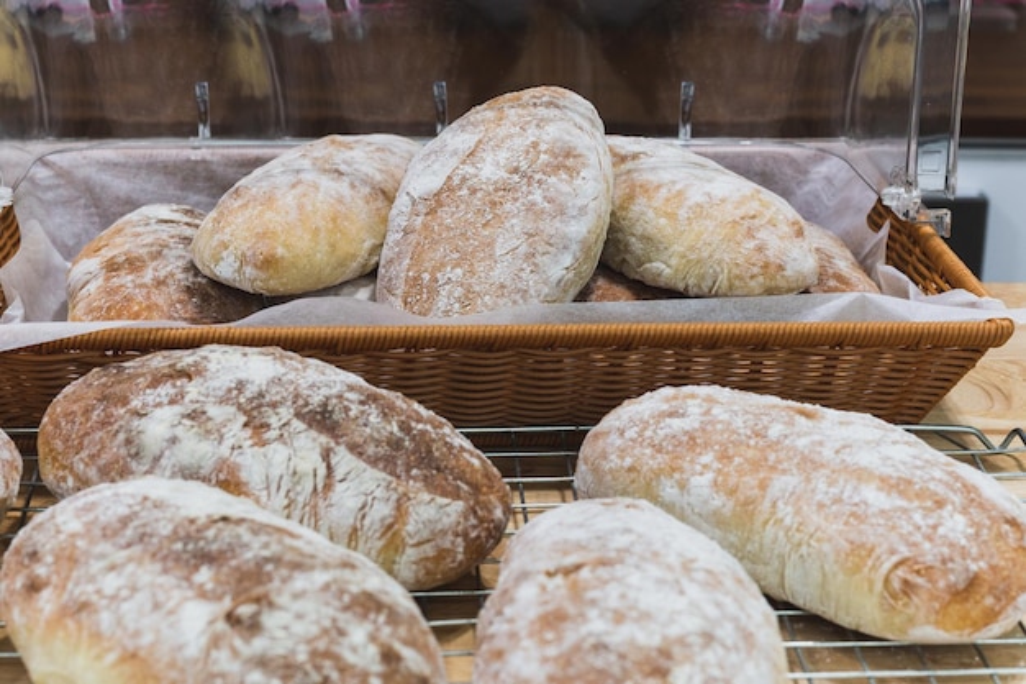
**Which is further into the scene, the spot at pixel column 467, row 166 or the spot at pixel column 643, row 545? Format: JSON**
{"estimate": "spot at pixel column 467, row 166"}

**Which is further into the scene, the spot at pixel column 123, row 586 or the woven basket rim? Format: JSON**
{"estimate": "woven basket rim"}

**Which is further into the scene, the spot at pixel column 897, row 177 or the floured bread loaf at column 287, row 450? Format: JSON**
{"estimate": "spot at pixel column 897, row 177"}

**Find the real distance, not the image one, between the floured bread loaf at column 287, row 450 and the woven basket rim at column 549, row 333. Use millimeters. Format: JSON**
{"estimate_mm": 192}

